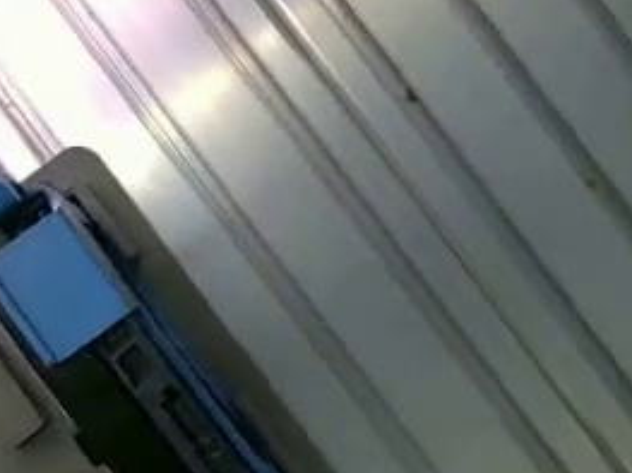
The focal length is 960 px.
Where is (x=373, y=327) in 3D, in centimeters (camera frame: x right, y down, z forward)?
(2.1, 3.4, 36.5)

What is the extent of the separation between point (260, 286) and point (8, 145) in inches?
4.27

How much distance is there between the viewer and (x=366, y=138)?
0.369m

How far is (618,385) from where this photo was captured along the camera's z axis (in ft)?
1.259

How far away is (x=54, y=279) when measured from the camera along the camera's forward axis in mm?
191

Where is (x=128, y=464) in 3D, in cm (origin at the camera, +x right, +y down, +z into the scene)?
(-3.9, 4.8, 19.6)

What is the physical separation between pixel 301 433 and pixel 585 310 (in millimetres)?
118

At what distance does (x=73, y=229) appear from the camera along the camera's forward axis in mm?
193

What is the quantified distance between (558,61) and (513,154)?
41mm

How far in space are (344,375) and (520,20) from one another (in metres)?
0.152

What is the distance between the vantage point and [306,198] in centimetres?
36.4

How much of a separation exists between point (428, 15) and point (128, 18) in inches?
4.52

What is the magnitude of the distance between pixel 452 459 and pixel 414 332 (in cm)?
5.0

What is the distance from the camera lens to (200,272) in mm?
356

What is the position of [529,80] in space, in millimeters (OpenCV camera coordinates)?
(81, -60, 380)

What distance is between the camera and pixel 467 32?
37.6 cm

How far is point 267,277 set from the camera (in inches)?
14.25

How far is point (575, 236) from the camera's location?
0.379 metres
